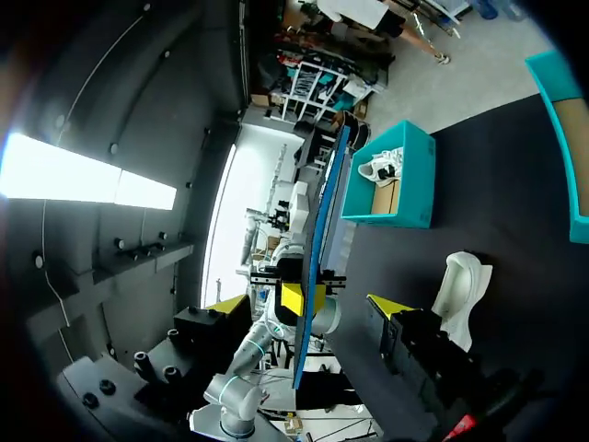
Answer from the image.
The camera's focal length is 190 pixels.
From where the picture was taken, point x=266, y=94 is about 3.73 meters away.
Along the camera's viewing axis, point x=442, y=112 is 1.25 meters out.
In this image, the depth of point x=194, y=267 is roughly 4.44 meters.
From the lens, point x=343, y=242 is about 1.06 meters away.
The distance between the lens and point x=328, y=113 is 4.03 meters.
